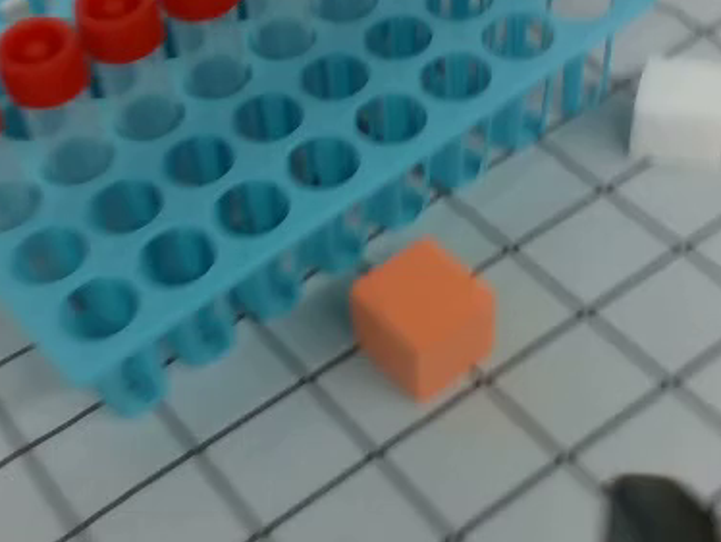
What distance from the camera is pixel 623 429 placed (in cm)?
39.8

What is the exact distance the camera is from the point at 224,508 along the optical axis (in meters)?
0.389

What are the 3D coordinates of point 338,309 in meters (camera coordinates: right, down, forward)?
(-0.008, 0.015, 0.440)

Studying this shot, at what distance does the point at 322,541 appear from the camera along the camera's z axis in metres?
0.380

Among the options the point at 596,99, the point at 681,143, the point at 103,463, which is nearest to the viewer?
the point at 103,463

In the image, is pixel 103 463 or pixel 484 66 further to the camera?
pixel 484 66

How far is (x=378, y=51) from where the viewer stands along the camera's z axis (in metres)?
0.475

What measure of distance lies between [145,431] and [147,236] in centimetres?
6.9

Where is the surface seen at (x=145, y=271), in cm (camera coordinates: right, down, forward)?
(-7.3, 0.0, 39.5)

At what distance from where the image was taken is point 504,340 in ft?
1.394

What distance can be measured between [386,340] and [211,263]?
6.7 cm

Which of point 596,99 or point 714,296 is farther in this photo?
point 596,99

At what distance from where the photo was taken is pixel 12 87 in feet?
1.254

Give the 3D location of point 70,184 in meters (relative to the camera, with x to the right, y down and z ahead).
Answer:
(-0.105, -0.032, 0.421)

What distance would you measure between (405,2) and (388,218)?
0.090 m

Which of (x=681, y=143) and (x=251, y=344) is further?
(x=681, y=143)

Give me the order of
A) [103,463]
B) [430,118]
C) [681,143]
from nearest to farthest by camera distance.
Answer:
[103,463], [430,118], [681,143]

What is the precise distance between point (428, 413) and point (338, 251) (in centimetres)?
7.6

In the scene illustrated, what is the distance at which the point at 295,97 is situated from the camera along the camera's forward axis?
442 millimetres

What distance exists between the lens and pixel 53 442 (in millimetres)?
410

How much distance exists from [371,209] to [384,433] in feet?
0.311

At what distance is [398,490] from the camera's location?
0.389 meters

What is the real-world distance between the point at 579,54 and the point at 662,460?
6.18 inches
